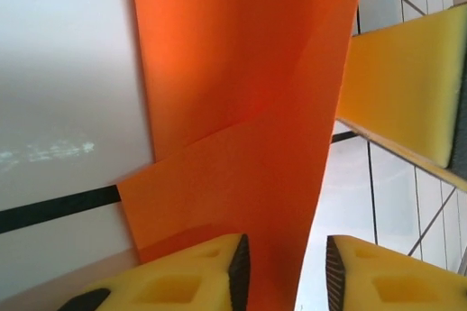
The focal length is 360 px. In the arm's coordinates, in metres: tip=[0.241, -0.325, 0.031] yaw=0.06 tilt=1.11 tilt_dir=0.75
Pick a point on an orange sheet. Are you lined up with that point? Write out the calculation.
Orange sheet: pixel (246, 173)
Where the gripper would land if lowered straight down: (287, 250)
Offset right in the picture: about -0.007 m
Offset up in the picture: about 0.020 m
Picture right, in the arm's axes = (cos(yaw), sin(yaw)) = (cos(0.06), sin(0.06)) = (0.998, 0.060)
Picture up, in the arm's axes = (-sin(yaw), cos(yaw)) = (-0.060, 0.998)
Move = offset right * picture right + offset up * picture up = -0.007 * (0.998, 0.060) + 0.020 * (-0.060, 0.998) = (-0.008, 0.020) m
Target = tip + move = (0.241, -0.325) + (-0.008, 0.020) = (0.233, -0.305) m
Distance to move = sqrt((-0.008)^2 + 0.020^2) = 0.022 m
Lined up (within 0.02 m)? 0.022 >= 0.02, so no
